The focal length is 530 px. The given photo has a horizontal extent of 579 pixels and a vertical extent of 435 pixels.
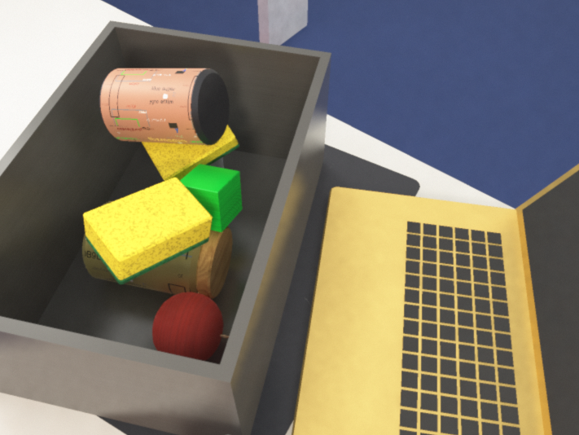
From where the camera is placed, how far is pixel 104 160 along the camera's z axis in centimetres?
64.4

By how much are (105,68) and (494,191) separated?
143.2 centimetres

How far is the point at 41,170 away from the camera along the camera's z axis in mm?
527

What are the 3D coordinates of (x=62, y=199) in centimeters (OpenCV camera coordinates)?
(-24.1, -1.9, 57.1)

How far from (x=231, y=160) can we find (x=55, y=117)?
0.784 feet

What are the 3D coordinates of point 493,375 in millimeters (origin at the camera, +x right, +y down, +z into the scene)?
(201, 157, 520)

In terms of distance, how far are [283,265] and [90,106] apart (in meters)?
0.284

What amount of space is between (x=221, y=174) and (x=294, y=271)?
150mm

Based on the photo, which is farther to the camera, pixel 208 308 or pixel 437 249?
pixel 437 249

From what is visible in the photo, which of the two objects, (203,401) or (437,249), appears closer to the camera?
(203,401)

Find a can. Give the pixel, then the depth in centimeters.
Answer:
(164, 105), 50.1 centimeters

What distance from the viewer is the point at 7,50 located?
86.9 centimetres

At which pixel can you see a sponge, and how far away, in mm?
(146, 229), 461 mm

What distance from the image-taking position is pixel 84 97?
57.7cm

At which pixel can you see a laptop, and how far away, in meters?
(471, 328), 0.552 meters

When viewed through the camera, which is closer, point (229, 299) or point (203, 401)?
point (203, 401)

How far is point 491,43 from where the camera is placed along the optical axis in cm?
224.3

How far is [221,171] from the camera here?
1.767 feet

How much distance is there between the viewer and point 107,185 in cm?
66.1

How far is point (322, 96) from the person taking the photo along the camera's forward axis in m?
0.571

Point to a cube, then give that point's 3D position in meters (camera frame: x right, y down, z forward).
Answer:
(216, 193), at (-0.069, -0.023, 0.505)
